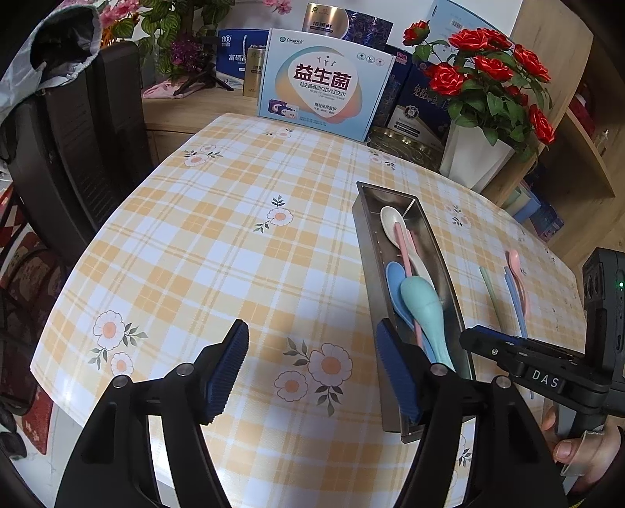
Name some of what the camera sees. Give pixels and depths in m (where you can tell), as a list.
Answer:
- teal spoon (420, 301): 0.214 m
- long steel tray (390, 192): 0.307 m
- gold tin (406, 145): 0.595 m
- light blue box (324, 82): 0.426 m
- black chair (78, 156)

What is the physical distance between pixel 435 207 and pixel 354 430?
1.243 feet

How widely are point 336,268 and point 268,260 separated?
2.90 inches

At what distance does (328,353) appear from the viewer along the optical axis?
0.672 feet

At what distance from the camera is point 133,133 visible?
1.334ft

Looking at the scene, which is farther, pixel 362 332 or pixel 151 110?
pixel 151 110

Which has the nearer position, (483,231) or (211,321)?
(211,321)

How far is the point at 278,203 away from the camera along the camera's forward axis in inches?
11.96

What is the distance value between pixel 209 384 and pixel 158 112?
0.743m

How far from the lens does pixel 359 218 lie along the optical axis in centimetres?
28.5

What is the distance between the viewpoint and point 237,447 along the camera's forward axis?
0.464 ft

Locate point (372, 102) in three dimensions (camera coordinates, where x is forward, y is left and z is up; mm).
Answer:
(443, -139, 353)

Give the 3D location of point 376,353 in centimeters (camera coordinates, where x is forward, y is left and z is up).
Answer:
(21.1, -6.2, -9.0)

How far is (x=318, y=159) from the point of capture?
1.266ft

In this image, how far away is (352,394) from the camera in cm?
18.6

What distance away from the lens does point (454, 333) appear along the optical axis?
21.0 cm

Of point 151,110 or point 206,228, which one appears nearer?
point 206,228

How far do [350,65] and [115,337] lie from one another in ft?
1.957
